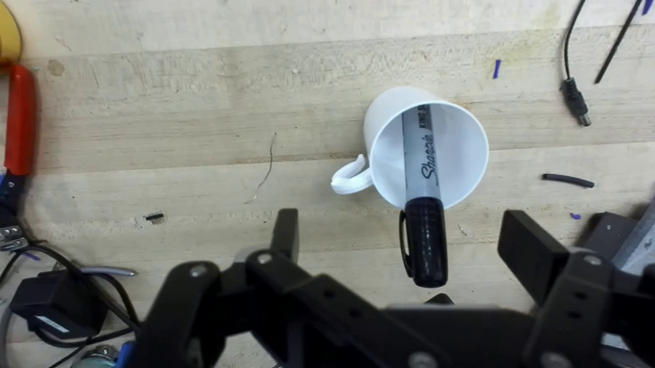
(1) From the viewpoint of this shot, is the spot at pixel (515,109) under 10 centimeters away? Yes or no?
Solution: no
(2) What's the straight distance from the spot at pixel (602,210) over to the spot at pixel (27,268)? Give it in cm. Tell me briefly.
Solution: Approximately 53.6 centimeters.
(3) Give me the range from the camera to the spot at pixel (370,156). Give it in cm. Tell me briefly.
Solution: Roughly 23.0 centimeters.
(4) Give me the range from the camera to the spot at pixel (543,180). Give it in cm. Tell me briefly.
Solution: Somewhere near 32.9 centimeters.
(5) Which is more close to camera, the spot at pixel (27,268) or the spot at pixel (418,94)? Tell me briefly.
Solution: Should be the spot at pixel (418,94).
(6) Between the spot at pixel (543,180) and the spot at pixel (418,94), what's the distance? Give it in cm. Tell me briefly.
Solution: Around 15.9 centimeters.
